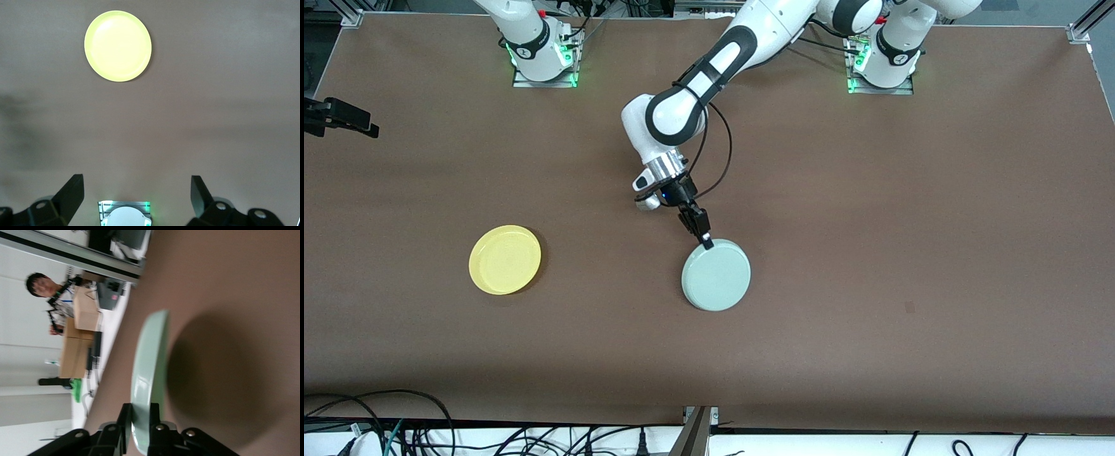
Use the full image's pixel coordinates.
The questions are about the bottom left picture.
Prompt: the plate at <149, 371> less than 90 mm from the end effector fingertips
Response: yep

